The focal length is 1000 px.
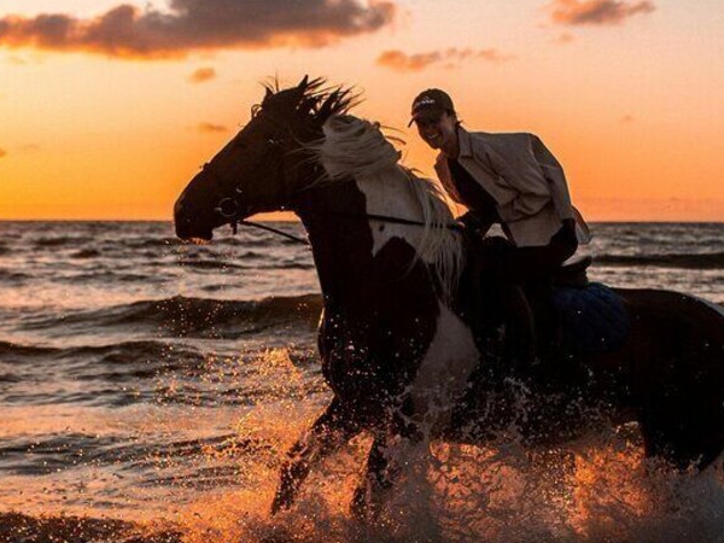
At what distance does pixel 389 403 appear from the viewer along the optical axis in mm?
5198

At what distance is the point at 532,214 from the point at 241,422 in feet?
16.3

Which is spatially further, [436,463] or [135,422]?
[135,422]

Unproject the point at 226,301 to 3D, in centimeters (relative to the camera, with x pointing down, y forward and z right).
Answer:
(66, 2219, -303)

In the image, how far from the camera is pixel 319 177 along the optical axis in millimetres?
5239

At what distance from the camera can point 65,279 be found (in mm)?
31507

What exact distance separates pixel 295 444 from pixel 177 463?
10.1ft

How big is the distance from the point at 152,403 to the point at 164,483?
137 inches

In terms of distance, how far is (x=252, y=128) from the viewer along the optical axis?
5348 millimetres

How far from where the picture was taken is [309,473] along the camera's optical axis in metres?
5.54

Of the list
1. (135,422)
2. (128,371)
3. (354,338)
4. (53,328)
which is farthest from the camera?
(53,328)

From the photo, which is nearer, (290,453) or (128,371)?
(290,453)

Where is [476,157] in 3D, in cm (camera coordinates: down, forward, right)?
(-61, 537, 61)

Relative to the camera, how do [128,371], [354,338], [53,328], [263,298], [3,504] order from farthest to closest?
[263,298]
[53,328]
[128,371]
[3,504]
[354,338]

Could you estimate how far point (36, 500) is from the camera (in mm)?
7176

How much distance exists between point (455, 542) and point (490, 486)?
18.3 inches

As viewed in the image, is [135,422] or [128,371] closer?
[135,422]

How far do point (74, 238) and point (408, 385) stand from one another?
68.7m

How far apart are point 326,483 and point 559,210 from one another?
2.19 m

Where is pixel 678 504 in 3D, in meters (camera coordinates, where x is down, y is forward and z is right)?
(1.34, 5.78, 1.81)

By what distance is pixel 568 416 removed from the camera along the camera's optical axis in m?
5.62

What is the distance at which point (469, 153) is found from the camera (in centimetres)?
537

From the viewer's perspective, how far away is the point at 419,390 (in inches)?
206
